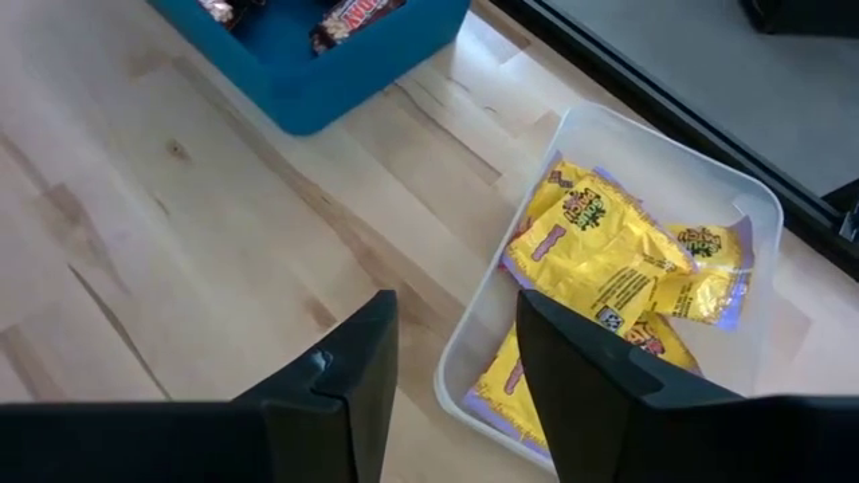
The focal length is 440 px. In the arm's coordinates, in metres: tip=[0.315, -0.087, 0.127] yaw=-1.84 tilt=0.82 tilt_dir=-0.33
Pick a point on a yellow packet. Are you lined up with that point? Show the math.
Yellow packet: pixel (595, 252)
Spot straight below the gripper: (430, 387)
Gap right in the image ≈ 0.090 m
Gap up in the image ≈ 0.068 m
Image right, in the arm's axes = (cos(yaw), sin(yaw)) = (cos(-1.84), sin(-1.84)) = (-0.266, -0.964)
Image up, in the arm's axes = (-sin(yaw), cos(yaw)) = (0.964, -0.266)
Move = gap right × image right + gap up × image up = 0.090 × (-0.266, -0.964) + 0.068 × (0.964, -0.266) = (0.042, -0.105) m
New position = tip + move = (0.315, -0.087) + (0.042, -0.105) = (0.357, -0.192) m
Distance to move = √(0.042² + (-0.105)²) = 0.113 m
Lined up (within 0.02 m)? 0.113 ≥ 0.02, so no
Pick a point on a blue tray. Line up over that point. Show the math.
Blue tray: pixel (302, 86)
Spot straight below the gripper: (430, 387)
Gap right in the image ≈ -0.076 m
Gap up in the image ≈ 0.151 m
Image right, in the arm's axes = (cos(yaw), sin(yaw)) = (cos(-1.84), sin(-1.84)) = (-0.266, -0.964)
Image up, in the arm's axes = (-sin(yaw), cos(yaw)) = (0.964, -0.266)
Move = gap right × image right + gap up × image up = -0.076 × (-0.266, -0.964) + 0.151 × (0.964, -0.266) = (0.166, 0.033) m
New position = tip + move = (0.315, -0.087) + (0.166, 0.033) = (0.481, -0.054) m
Distance to move = √(0.166² + 0.033²) = 0.169 m
Lined up already (within 0.02 m)? 0.169 ≥ 0.02, so no
